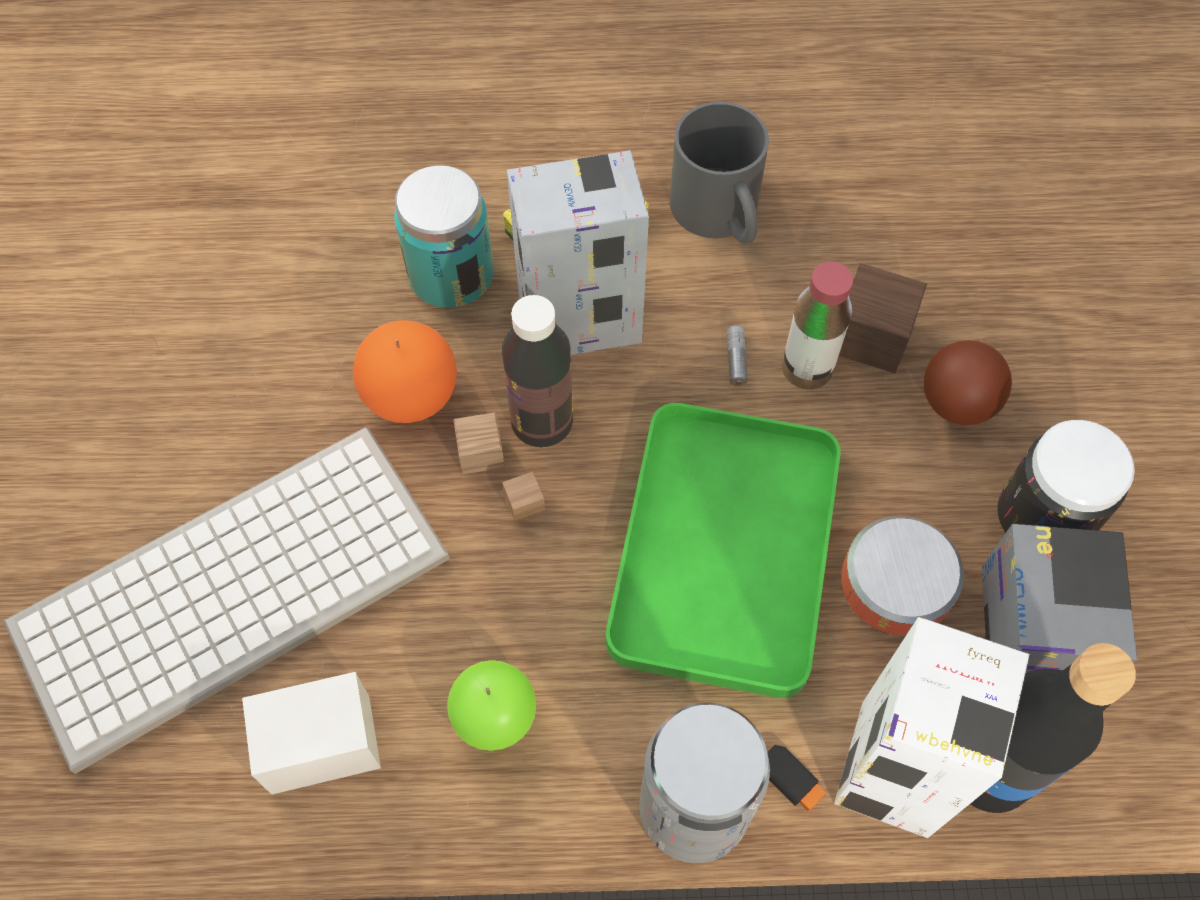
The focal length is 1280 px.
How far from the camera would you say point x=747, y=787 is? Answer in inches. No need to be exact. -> It's roughly 30 inches from the lens.
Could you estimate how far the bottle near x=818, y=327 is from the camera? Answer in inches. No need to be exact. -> Close to 38 inches.
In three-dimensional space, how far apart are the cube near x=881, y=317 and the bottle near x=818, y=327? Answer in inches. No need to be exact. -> roughly 3 inches
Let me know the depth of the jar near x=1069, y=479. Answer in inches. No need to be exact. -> 35 inches, roughly.
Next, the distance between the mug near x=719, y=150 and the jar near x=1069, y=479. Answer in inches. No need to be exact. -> About 17 inches, straight-line.
